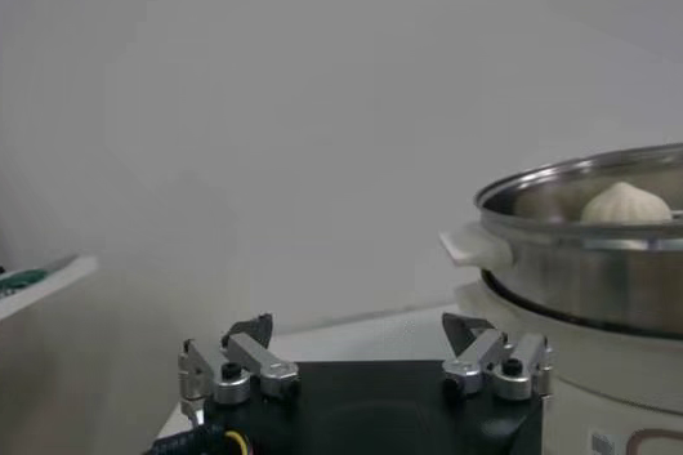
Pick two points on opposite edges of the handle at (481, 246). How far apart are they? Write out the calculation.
True span: about 4.2 cm
Opposite edges: (451, 257), (502, 240)
Span in the image = sqrt((502 - 451)^2 + (257 - 240)^2) = 54 px
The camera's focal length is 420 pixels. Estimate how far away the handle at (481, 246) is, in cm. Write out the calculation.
Distance = focal length * true span / span in the image = 420 * 4.2 / 54 = 32.7 cm
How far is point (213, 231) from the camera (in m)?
0.70
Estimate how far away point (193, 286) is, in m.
0.73
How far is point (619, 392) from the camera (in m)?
0.29
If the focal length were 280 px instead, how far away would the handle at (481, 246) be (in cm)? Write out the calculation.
Distance = focal length * true span / span in the image = 280 * 4.2 / 54 = 21.8 cm
